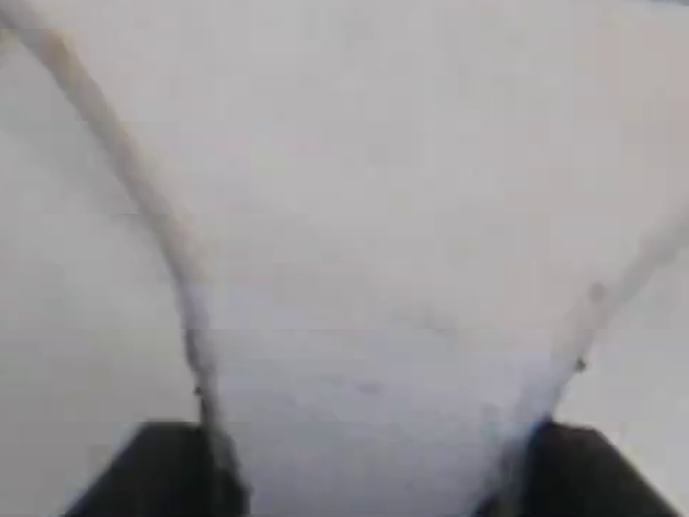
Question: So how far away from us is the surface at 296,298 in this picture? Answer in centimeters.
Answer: 9.7 centimeters

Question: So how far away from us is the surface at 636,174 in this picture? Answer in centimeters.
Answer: 9.9 centimeters

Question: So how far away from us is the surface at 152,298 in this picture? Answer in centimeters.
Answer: 22.0 centimeters

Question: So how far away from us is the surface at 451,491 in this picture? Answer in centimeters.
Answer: 9.7 centimeters

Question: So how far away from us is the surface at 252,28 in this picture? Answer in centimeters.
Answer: 9.8 centimeters

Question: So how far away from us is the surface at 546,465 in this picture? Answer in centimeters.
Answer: 9.9 centimeters

